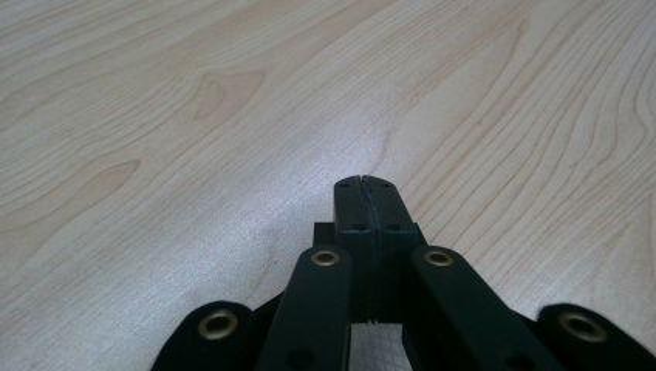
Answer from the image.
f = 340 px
The distance from the camera to the point at <540, 200> comes out to 0.136 metres.
The camera sees the point at <119, 90> at a depth of 0.146 metres.
The z-distance from the camera to the point at <288, 223> is 0.125 metres.
